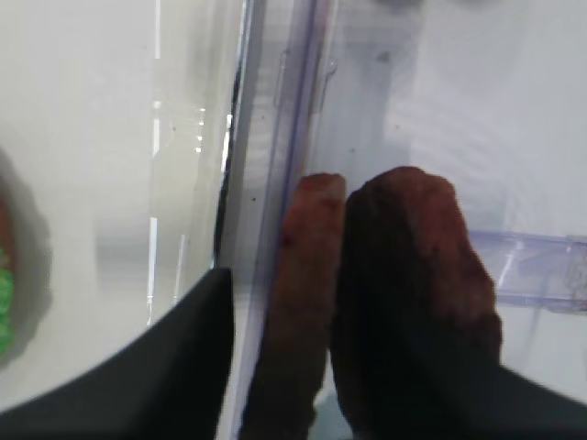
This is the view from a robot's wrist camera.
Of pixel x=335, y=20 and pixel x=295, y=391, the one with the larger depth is pixel x=335, y=20.
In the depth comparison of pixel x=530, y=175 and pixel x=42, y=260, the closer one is pixel x=42, y=260.
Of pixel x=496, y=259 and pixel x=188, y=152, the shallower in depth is pixel x=188, y=152.
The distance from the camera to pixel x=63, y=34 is 5.7 inches.
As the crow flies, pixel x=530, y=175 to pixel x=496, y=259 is 1.6 inches.
